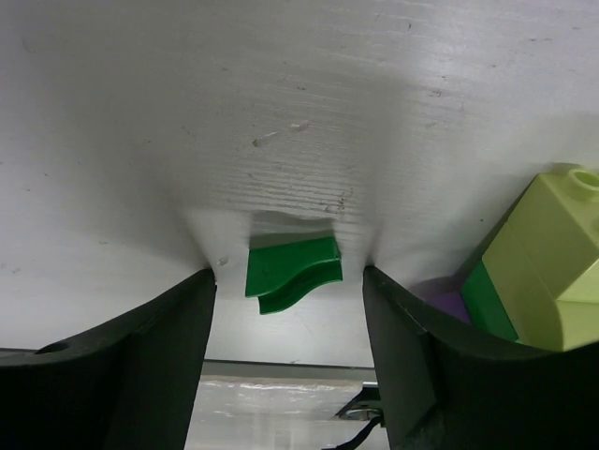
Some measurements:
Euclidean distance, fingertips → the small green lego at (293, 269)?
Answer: Approximately 2.0 cm.
